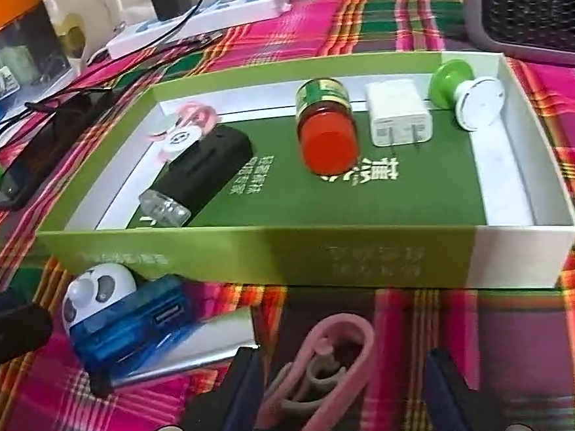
(1) Suppose the planner mirrors the frame horizontally. Which side, right or left, holds the blue USB hub?
A: left
B: right
Solution: B
(2) To keep a tool well away from the blue USB hub, on which side of the green box lid should it wait, right or left in the image?
A: left
B: right
Solution: B
(3) In pixel coordinates where y counts downward from the top row, which of the blue USB hub or the red-capped bottle seen at x=327, y=125 has the larger y value?
A: the red-capped bottle
B: the blue USB hub
Solution: B
(4) Would the lens need a longer focus distance for the pink clip than for the white charger?
A: yes
B: no
Solution: B
(5) Pushing the white charger rightward: does that bring it nearer the image centre?
A: yes
B: no
Solution: B
(6) If the red-capped bottle seen at x=327, y=125 and the green-white spool were packed in a box in reverse order from how the photo shows them, which side would the green-white spool be on, left or right?
A: right
B: left
Solution: B
